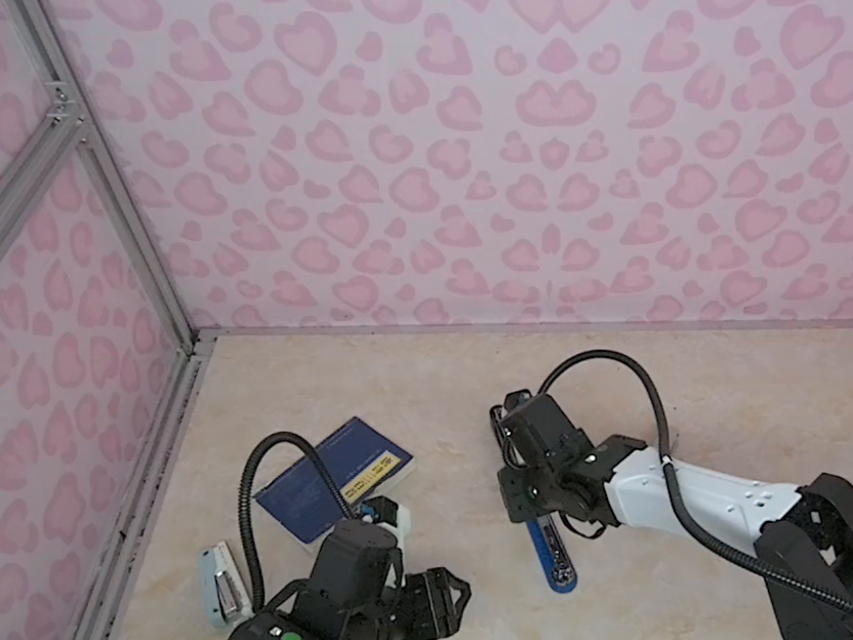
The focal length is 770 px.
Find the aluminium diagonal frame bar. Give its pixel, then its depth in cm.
(48, 141), 87.9 cm
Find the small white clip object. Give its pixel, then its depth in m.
(224, 583), 0.946 m
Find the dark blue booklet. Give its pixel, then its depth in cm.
(365, 463), 105.0 cm
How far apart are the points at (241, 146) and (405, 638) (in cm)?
67.8
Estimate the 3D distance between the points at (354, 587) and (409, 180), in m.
0.62
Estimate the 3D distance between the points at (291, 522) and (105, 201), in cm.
50.0
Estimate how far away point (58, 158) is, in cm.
87.8
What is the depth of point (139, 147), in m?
1.00
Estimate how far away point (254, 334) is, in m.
1.23
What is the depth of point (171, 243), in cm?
112.7
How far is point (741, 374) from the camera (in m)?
1.19
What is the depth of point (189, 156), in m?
1.02
